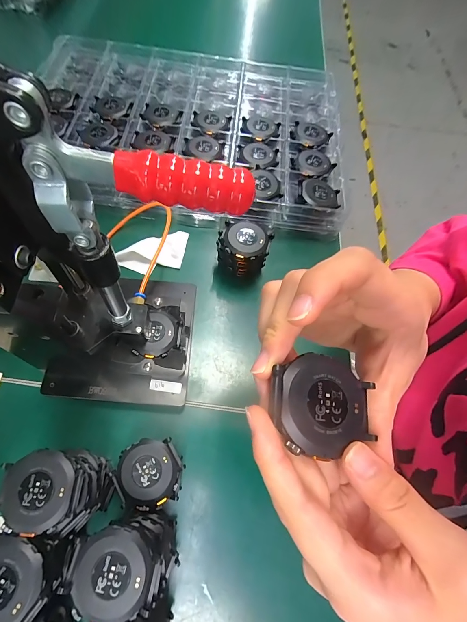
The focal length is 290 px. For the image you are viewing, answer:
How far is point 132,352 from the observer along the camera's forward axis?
10.32 inches

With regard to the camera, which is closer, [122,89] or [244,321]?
[244,321]

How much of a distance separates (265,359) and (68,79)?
0.563 metres

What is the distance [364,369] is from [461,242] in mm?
206

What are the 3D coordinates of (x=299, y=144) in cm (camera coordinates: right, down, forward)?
(8.4, -22.3, 42.6)

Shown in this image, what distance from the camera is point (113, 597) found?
14.6cm

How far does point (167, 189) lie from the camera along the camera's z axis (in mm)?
127

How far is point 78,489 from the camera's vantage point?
17.1cm

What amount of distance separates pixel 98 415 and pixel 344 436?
22.9 cm

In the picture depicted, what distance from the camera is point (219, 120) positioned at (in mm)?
427

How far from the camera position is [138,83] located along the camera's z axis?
0.466 m

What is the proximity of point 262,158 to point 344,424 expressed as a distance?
0.364 metres

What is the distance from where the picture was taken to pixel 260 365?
14.2 centimetres

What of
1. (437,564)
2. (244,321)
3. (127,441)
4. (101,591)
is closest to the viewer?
(437,564)

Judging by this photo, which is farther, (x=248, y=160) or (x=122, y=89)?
(x=122, y=89)

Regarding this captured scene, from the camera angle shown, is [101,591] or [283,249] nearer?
[101,591]

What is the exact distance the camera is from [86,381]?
25.3 centimetres

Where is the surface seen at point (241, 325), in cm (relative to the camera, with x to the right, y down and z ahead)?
(0.5, 1.9, 33.3)

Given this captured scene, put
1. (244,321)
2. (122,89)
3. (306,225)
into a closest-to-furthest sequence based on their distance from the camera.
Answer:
(244,321) → (306,225) → (122,89)

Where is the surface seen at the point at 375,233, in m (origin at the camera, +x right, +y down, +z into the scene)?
(0.675, -0.365, 1.535)

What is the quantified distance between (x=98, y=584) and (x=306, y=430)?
6.07 inches

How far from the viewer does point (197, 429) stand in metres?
0.270

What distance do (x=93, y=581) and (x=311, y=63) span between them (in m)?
1.690
